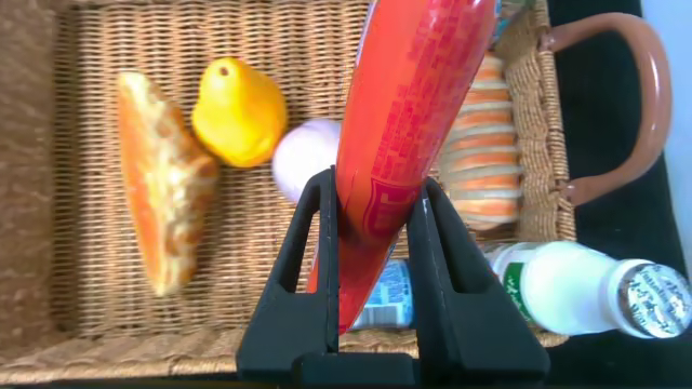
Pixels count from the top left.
1. Depth of the surface at x=136, y=246 from the viewer?
approximately 288 millimeters
2. Is the surface at x=123, y=296 or the surface at x=369, y=305 the nearer one?
the surface at x=369, y=305
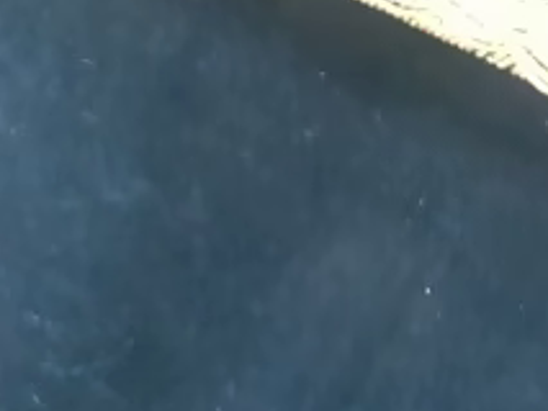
3. Depth of the surface at x=101, y=188 from the viewer?
approximately 289 millimeters
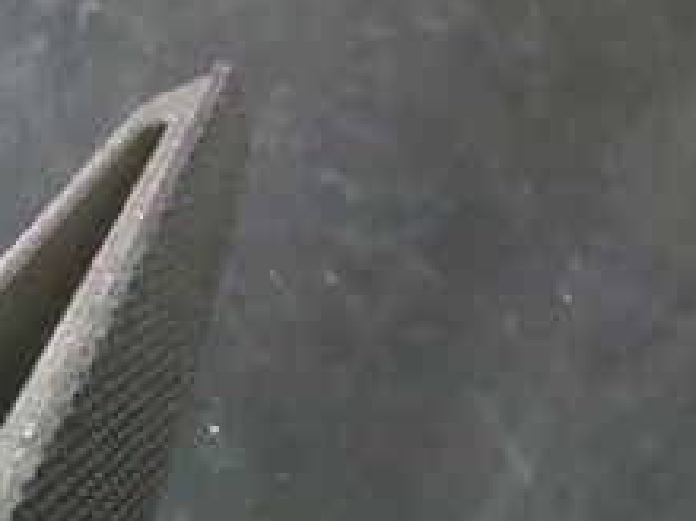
4. Depth of the surface at x=634, y=23 from the viewer?
approximately 261 millimeters
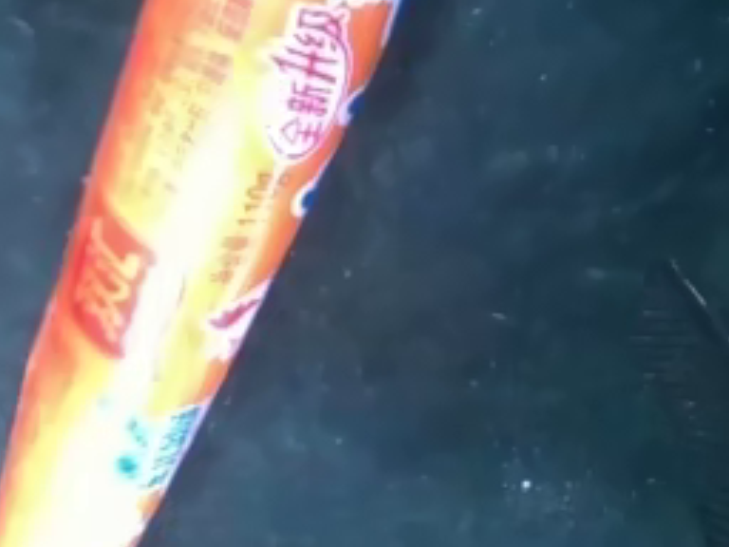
5. Depth of the surface at x=701, y=89 from the viewer?
approximately 139 millimeters
